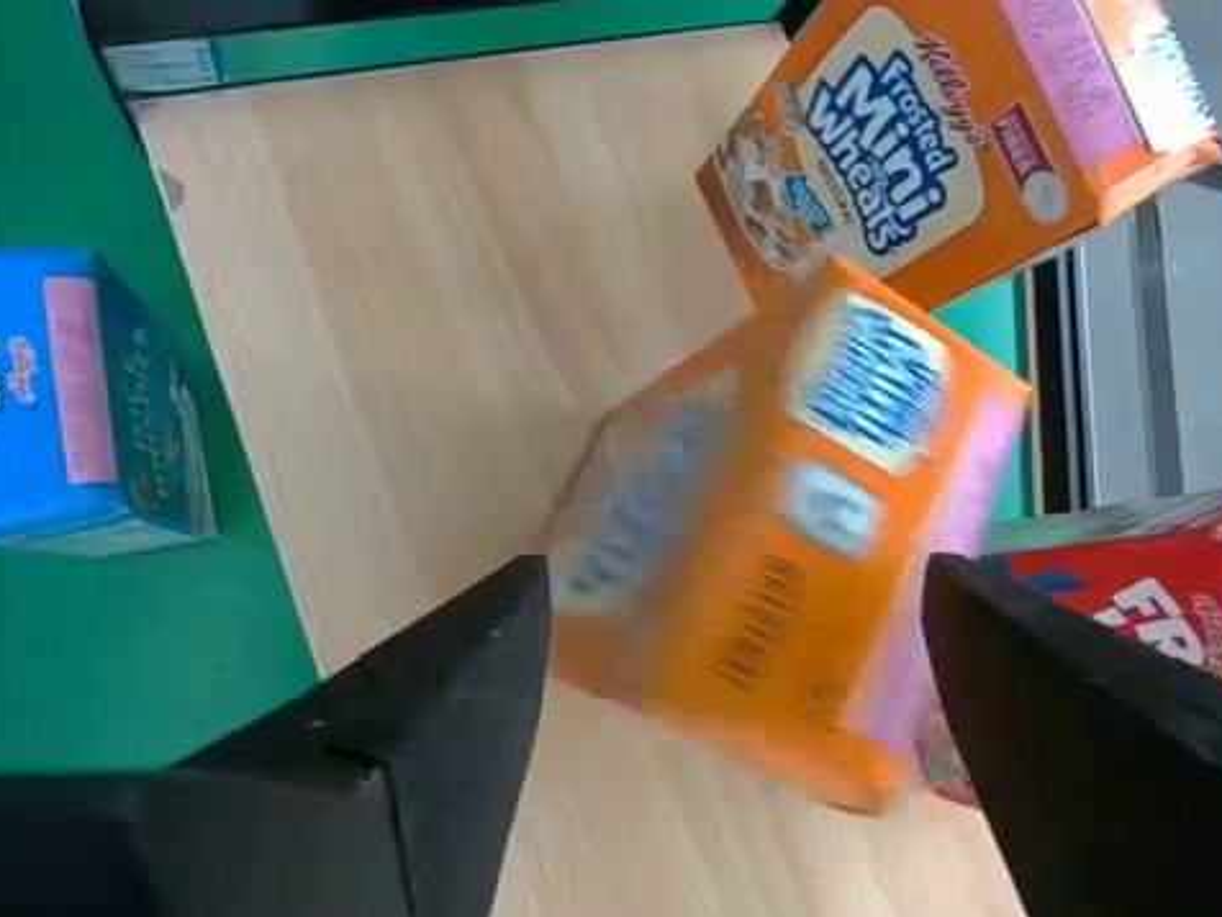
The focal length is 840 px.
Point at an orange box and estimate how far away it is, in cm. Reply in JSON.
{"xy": [794, 466], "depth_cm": 12.4}
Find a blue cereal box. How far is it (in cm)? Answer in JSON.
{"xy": [70, 448], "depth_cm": 20.9}
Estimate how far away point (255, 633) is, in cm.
32.7
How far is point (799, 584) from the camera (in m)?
0.121
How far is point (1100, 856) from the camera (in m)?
0.071
